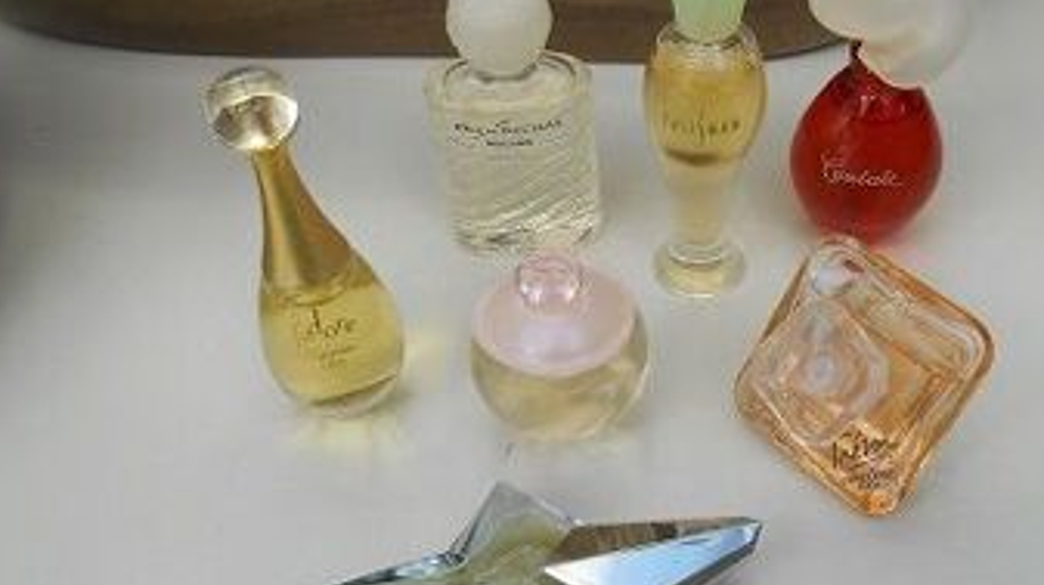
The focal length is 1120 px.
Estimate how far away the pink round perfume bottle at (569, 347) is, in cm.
20.8
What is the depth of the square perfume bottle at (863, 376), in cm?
20.4
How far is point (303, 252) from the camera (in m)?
0.189
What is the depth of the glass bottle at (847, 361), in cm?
20.4
